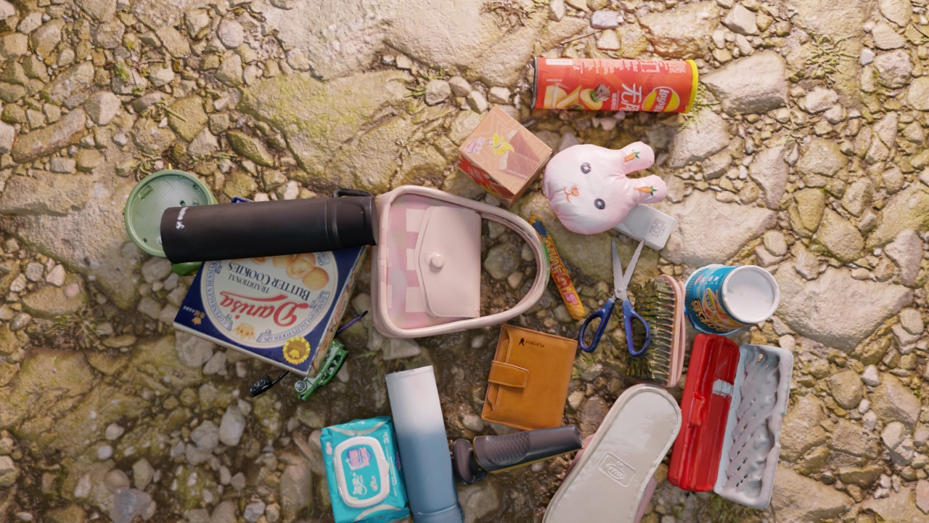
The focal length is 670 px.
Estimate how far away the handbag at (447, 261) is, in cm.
87.3
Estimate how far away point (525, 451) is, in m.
0.81
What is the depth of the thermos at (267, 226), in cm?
80.0
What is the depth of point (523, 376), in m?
0.86
